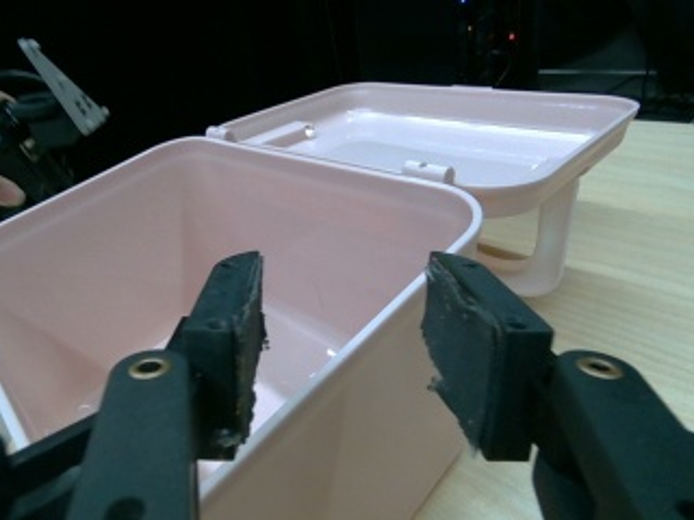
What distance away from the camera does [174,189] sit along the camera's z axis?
0.971 ft

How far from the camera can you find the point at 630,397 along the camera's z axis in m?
0.064

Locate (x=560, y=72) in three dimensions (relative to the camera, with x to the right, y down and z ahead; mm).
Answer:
(865, -766, 2002)

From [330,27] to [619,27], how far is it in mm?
1065

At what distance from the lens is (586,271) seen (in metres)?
0.317

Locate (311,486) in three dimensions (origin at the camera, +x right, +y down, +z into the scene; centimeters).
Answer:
(-1.0, 6.3, 13.0)

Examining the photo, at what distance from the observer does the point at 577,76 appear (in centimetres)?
197.6

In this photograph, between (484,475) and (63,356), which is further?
(63,356)

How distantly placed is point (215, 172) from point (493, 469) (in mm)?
218

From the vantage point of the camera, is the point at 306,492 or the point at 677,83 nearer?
the point at 306,492

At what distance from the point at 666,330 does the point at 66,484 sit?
0.973 feet

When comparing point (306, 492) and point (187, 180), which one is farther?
point (187, 180)

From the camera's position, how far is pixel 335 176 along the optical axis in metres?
0.214

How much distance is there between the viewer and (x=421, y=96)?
35.7 centimetres

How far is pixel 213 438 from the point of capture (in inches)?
2.97

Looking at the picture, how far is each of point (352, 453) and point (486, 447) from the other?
0.074 metres

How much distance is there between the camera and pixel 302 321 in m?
0.309

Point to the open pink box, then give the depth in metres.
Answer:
(170, 250), 0.306 metres
